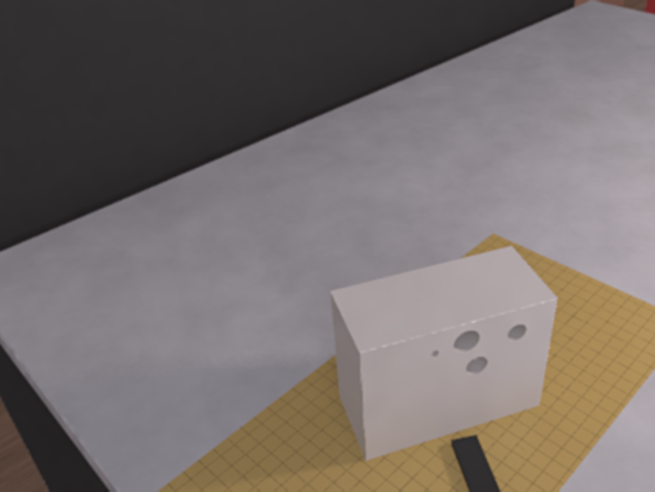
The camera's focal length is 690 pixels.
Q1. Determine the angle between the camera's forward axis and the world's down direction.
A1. 54 deg

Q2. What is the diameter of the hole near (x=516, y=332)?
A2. 1.5cm

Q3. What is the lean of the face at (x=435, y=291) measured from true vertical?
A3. 90 deg

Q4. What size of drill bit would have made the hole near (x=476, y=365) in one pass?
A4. 1.7cm

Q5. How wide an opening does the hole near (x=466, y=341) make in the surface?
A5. 1.9cm

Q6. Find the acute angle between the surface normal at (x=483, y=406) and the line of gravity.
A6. 90 deg

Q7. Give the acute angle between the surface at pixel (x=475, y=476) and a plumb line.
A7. 89 deg

